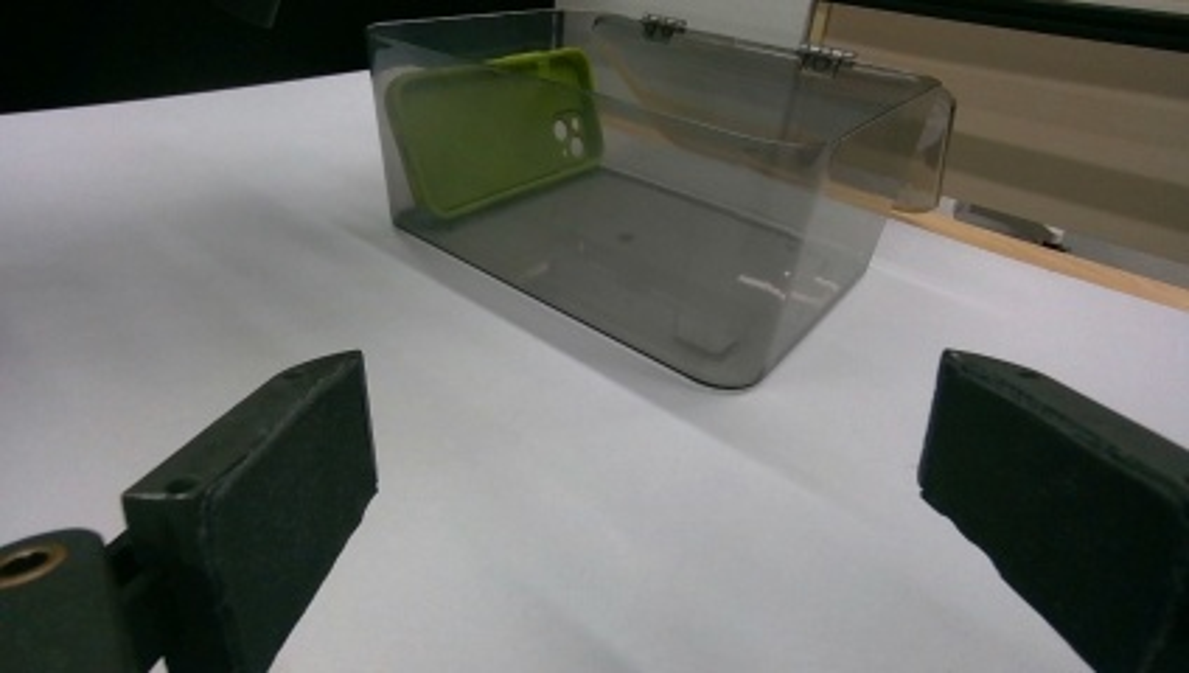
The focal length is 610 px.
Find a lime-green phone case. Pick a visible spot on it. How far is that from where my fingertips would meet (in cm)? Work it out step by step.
Where the fingertips would meet: at (641, 371), depth ≈ 11.2 cm
Lime-green phone case: at (492, 133), depth ≈ 25.2 cm
Forward = object depth − fingertip depth = 25.2 − 11.2 = 14.0 cm
Right of the fingertips ≈ -5.1 cm
Down from the fingertips ≈ -9.0 cm
Distance = √(forward² + right² + down²) = √(14.0² + (-5.1)² + (-9.0)²) = 17.4 cm
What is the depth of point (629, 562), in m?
0.173
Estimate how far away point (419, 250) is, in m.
0.313
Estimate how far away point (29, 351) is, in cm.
22.8
